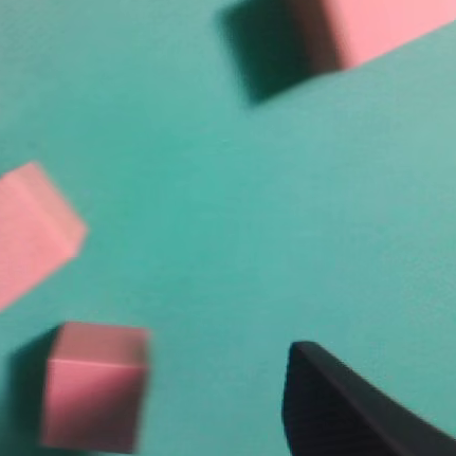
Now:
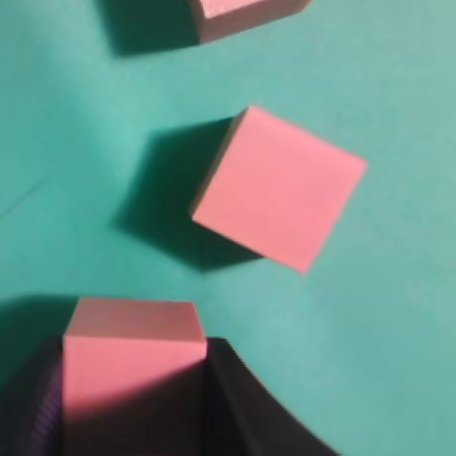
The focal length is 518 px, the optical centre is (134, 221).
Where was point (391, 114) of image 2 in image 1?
[154, 284]
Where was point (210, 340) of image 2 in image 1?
on the gripper
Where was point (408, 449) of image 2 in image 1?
out of view
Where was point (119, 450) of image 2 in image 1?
out of view
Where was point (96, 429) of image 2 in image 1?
out of view
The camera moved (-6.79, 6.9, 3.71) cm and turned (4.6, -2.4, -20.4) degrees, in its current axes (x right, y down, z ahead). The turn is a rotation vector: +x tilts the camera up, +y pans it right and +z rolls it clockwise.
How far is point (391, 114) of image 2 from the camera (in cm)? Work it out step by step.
Match in image 1: (154, 284)
Lens distortion: small
With the camera's turn undone = (154, 284) rotated by (-4.6, 2.4, 20.4) degrees = (145, 333)
Shift in x = 145 − 391 = -246 px
Pixels from centre = 145 − 134 = 11 px
Depth = (focal length × move right − pixels from centre × move ahead) / shift = (518 × (-6.79) − 11 × 3.71) / (-246) = (-3517.22 − 40.81) / (-246) = -3558.03 / (-246) = 14.5 cm
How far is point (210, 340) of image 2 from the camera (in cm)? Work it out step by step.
Match in image 1: it moves with the camera, so can't triangulate
Estimated depth ≈ 11.6 cm
